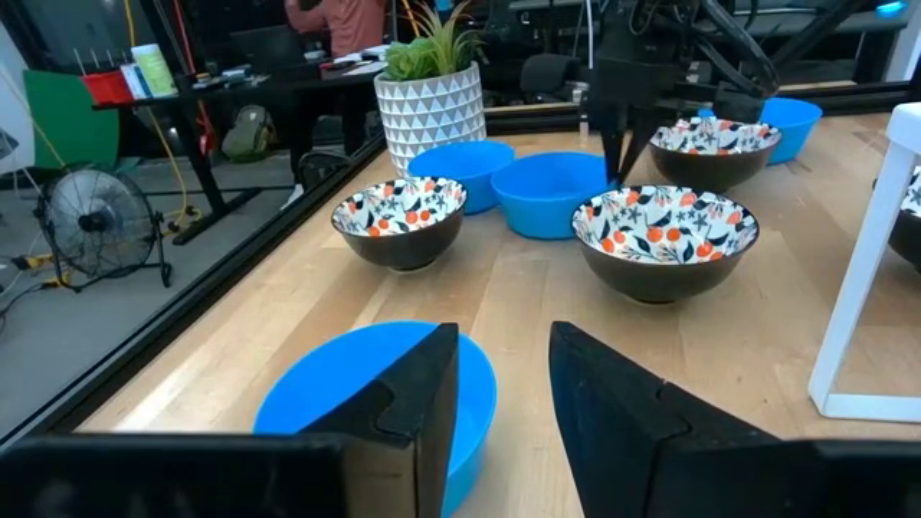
Looking at this wrist-camera photo, should the end effector go up or down to be pointed right at the plain blue mini bowl near (347,361)?
Answer: down
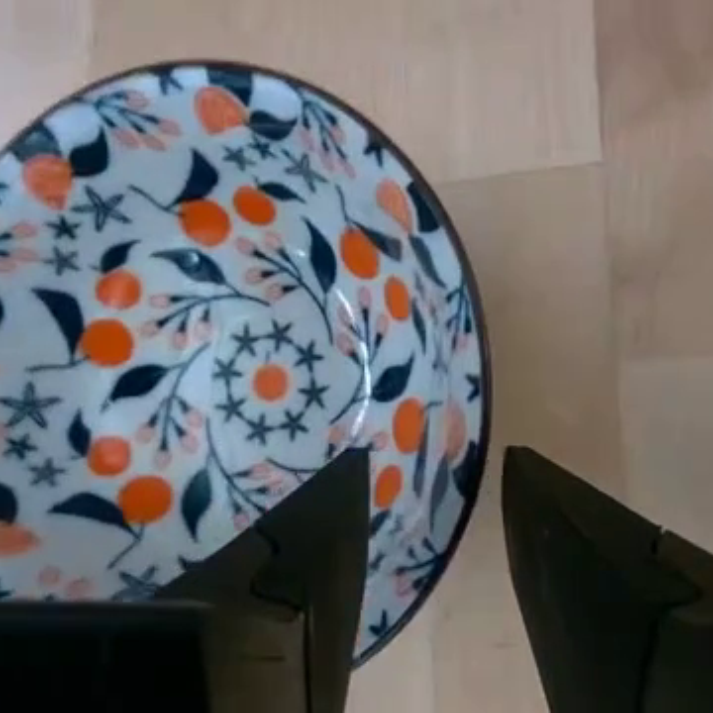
Looking at this wrist-camera photo, should the end effector go up or down to be pointed right at the floral bowl near (203,319)?
Answer: up
